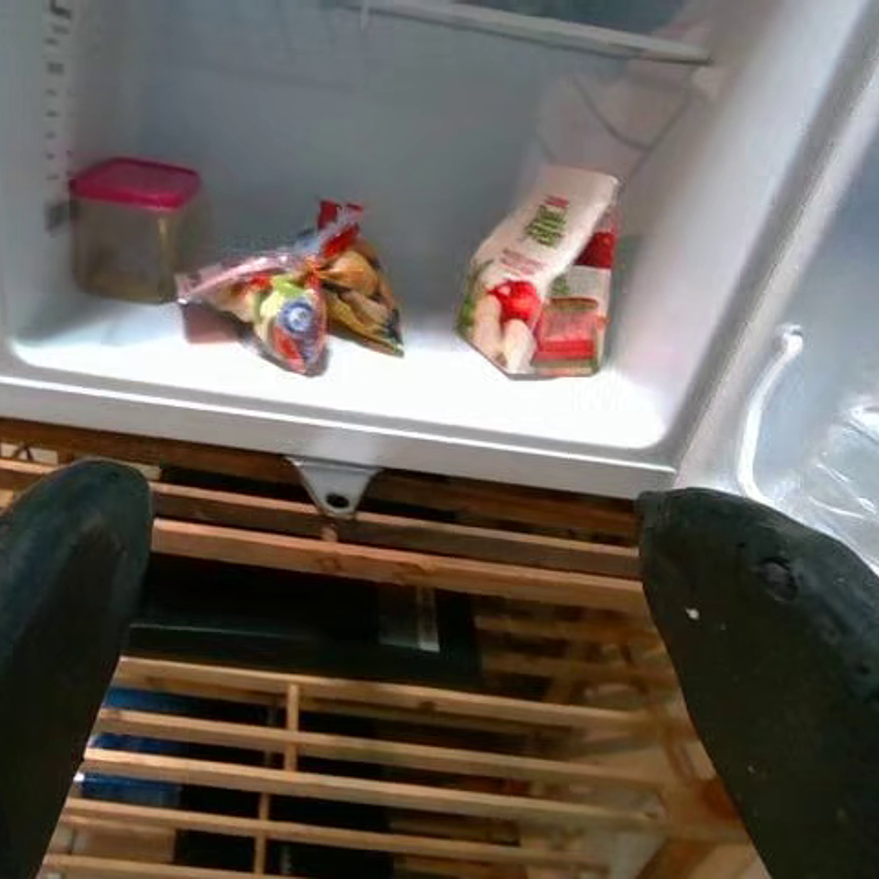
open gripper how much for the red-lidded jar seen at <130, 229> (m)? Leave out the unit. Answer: 0.066
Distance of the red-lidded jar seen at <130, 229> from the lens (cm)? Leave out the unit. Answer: 43.9
